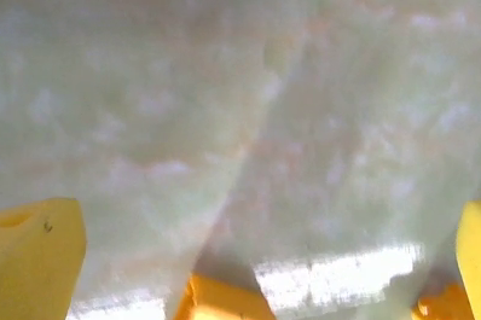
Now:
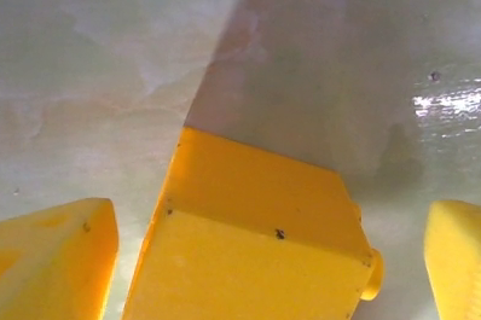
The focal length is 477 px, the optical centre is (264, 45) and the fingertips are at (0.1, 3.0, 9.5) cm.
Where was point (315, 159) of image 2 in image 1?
[254, 290]
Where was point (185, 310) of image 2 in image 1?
out of view
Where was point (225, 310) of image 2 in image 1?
out of view
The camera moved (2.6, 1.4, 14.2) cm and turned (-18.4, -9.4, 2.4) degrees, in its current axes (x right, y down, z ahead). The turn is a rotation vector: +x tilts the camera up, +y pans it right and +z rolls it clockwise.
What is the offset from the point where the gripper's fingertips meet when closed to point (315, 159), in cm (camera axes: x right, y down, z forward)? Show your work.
Match in image 1: (254, 290)
Lens distortion: too large to triangulate
Depth by eye ≈ 11.0 cm
Right of the camera = (x - centre x) × depth / focal length = (315 - 264) × 11.0 / 477 = 1.2 cm
Down from the camera = (y - centre y) × depth / focal length = (159 - 45) × 11.0 / 477 = 2.6 cm
From the fingertips = (right, down, depth) - fingertips = (1.2, 2.6, 11.0) - (0.1, 3.0, 9.5) = (1.1, -0.4, 1.5) cm
Between the fingers? maybe
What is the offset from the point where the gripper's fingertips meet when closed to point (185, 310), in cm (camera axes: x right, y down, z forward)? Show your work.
Match in image 1: out of view, so can't triangulate
Depth by eye ≈ 8.1 cm
Right of the camera = (x - centre x) × depth / focal length = (185 - 264) × 8.1 / 477 = -1.3 cm
Down from the camera = (y - centre y) × depth / focal length = (310 - 45) × 8.1 / 477 = 4.5 cm
From the fingertips = (right, down, depth) - fingertips = (-1.3, 4.5, 8.1) - (0.1, 3.0, 9.5) = (-1.4, 1.5, -1.4) cm
Between the fingers? yes
